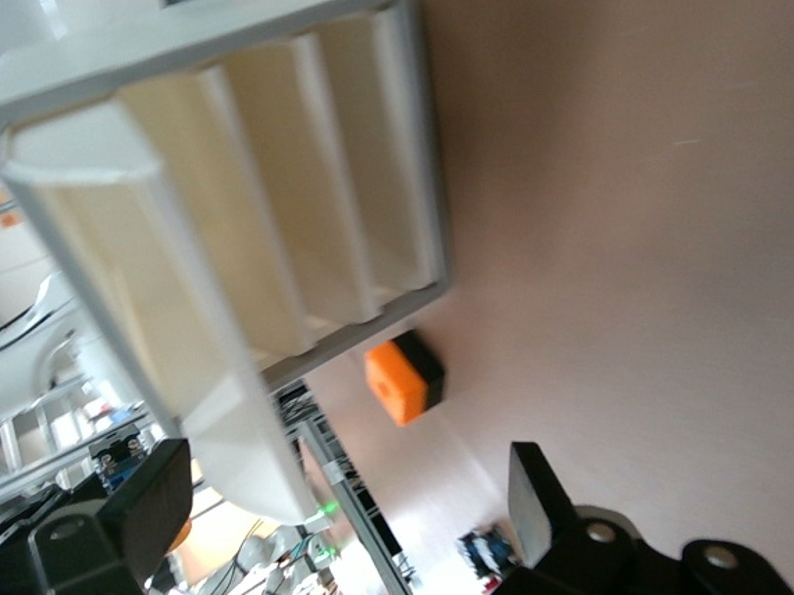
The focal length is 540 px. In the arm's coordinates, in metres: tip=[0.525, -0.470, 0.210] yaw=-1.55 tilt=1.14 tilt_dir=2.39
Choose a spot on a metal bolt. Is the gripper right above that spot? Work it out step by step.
Metal bolt: at (718, 556)
Going straight down, the gripper lands at: (750, 210)
Gap right in the image ≈ 0.073 m (measured in the arm's xy plane; from this camera angle, the point appears left of the landing spot)
Gap up in the image ≈ 0.055 m (measured in the arm's xy plane; from this camera angle, the point appears below the landing spot)
Image right, in the arm's axes = (cos(yaw), sin(yaw)) = (cos(-1.55), sin(-1.55)) = (0.021, -1.000)
Image up, in the arm's axes = (-sin(yaw), cos(yaw)) = (1.000, 0.021)
Move = gap right × image right + gap up × image up = 0.073 × (0.021, -1.000) + 0.055 × (1.000, 0.021) = (0.057, -0.072) m
Target = tip + move = (0.525, -0.470) + (0.057, -0.072) = (0.582, -0.542) m
Distance to move = √(0.057² + (-0.072)²) = 0.092 m
Lined up (within 0.02 m)? 0.092 ≥ 0.02, so no
